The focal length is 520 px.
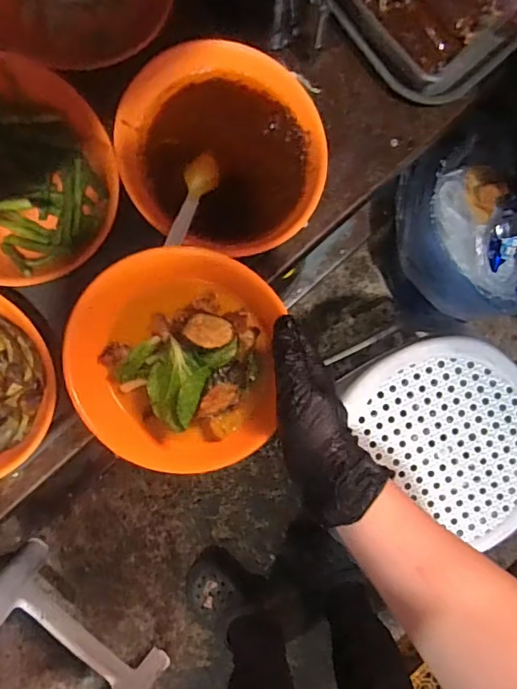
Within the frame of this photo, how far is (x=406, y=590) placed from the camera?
300 millimetres

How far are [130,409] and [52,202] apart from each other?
223 millimetres

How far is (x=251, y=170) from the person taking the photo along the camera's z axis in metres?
0.512

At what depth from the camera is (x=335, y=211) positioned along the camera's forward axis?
54.0 cm

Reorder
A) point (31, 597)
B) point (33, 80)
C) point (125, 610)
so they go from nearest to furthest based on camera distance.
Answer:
1. point (33, 80)
2. point (31, 597)
3. point (125, 610)

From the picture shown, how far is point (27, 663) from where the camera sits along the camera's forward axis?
3.299 feet

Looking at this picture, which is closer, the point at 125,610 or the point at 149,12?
the point at 149,12

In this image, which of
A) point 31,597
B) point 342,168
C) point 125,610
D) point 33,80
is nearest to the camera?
point 33,80

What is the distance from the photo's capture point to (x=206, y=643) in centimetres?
100.2

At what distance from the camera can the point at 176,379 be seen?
1.245ft

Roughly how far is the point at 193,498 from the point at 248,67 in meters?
0.762

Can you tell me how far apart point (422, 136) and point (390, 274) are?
49.3 centimetres

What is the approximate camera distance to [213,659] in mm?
999

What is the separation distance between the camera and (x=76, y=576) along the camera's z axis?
1016 millimetres

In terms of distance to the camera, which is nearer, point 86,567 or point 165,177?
point 165,177

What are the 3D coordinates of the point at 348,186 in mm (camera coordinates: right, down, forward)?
(98, -156, 548)

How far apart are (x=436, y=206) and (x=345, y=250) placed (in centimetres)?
28.8

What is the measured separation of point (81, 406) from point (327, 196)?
0.315m

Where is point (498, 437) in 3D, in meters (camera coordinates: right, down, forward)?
(0.294, 0.114, 0.579)

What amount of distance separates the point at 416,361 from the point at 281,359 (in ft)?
0.903

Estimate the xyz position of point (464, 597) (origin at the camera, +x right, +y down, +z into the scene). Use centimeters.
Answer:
(12.5, 15.4, 27.7)

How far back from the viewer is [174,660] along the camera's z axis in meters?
0.996

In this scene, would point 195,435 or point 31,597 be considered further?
point 31,597
